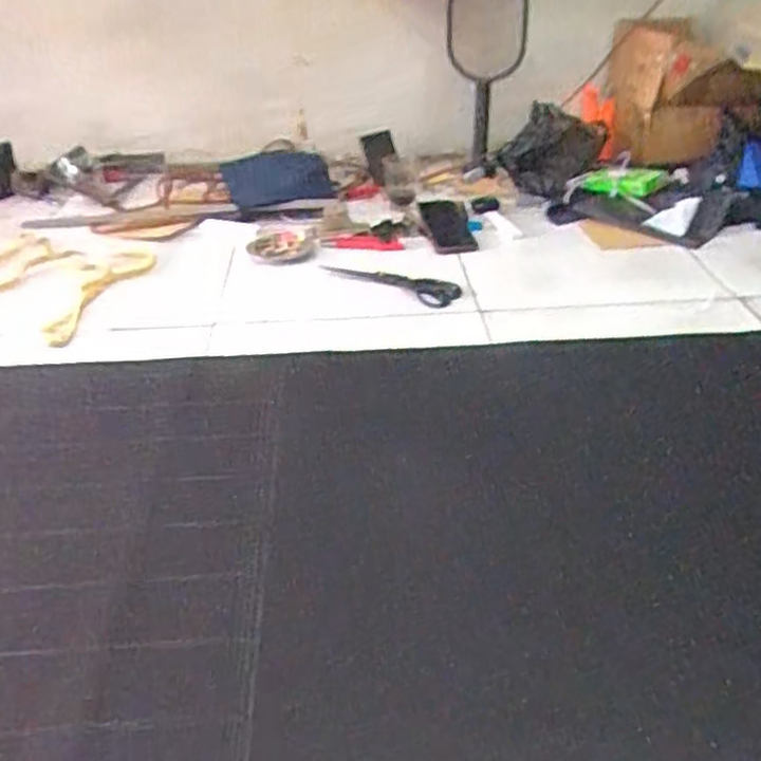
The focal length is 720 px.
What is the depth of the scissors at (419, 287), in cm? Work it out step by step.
Opposite edges: (322, 268), (462, 295)
Physical span across the line of sight ≈ 22.7 cm
Span in pixels = sqrt((462 - 322)^2 + (295 - 268)^2) = 143 px
Depth = focal length * physical span / span in pixels = 720 * 22.7 / 143 = 114.3 cm
